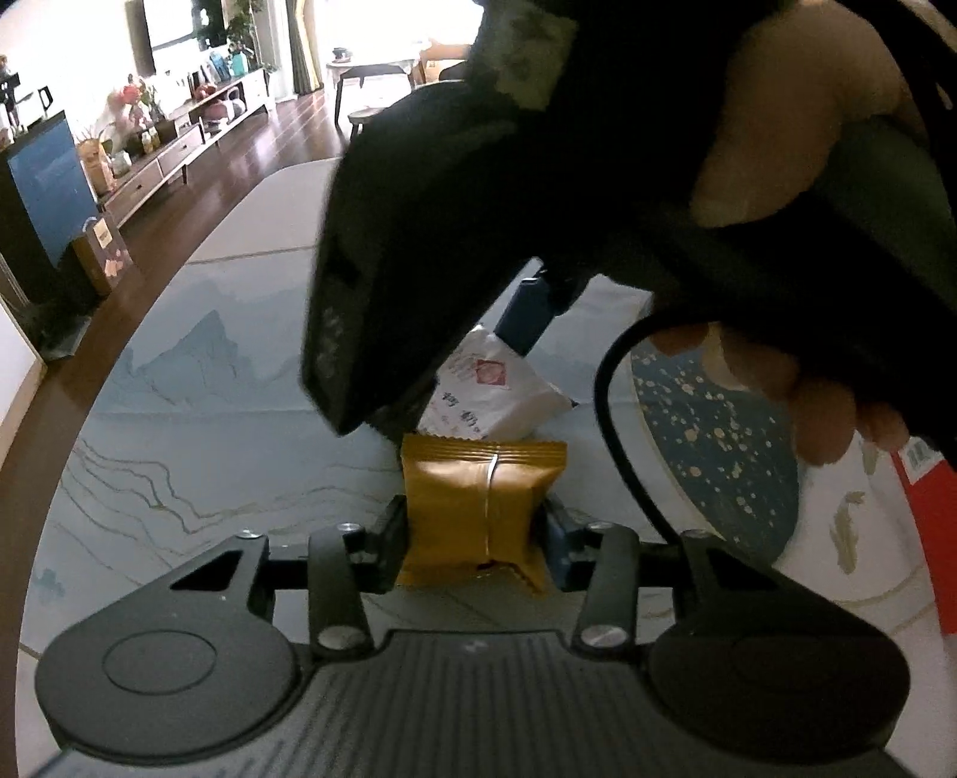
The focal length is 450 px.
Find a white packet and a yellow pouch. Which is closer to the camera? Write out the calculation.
White packet: at (490, 395), depth: about 16.9 cm
Yellow pouch: at (473, 495), depth: about 13.0 cm
Comparison: 13.0 < 16.9
Closer to the camera: yellow pouch
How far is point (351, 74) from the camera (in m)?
2.49
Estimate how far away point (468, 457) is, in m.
0.14
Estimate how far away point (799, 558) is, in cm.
15.6
